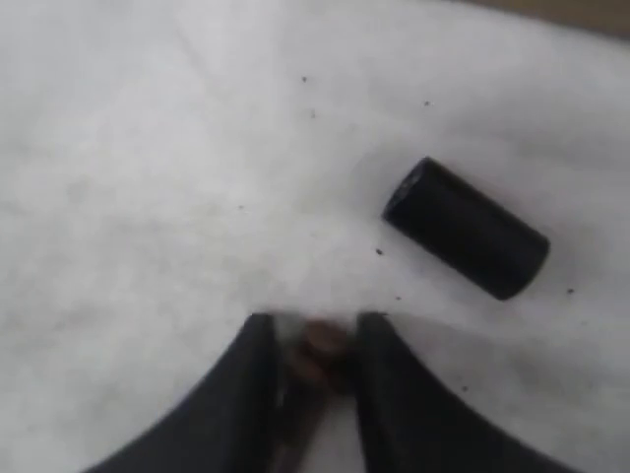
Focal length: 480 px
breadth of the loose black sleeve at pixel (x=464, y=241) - 1.8 centimetres
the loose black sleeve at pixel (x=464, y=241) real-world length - 3.6 centimetres
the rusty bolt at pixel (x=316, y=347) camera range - 11.3 centimetres
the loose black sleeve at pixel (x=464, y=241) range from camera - 10.6 centimetres
